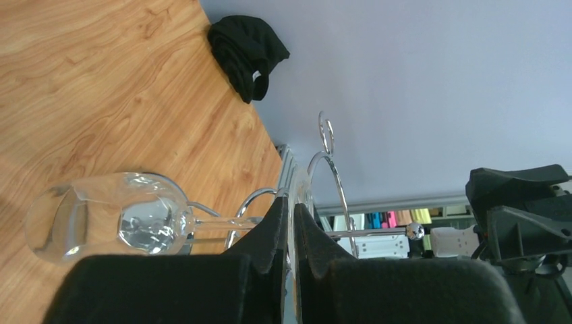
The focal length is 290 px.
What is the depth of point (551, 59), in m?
0.56
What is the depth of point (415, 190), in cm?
88.3
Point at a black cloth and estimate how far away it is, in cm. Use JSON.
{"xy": [249, 50], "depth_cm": 53.8}
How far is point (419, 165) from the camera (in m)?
0.81
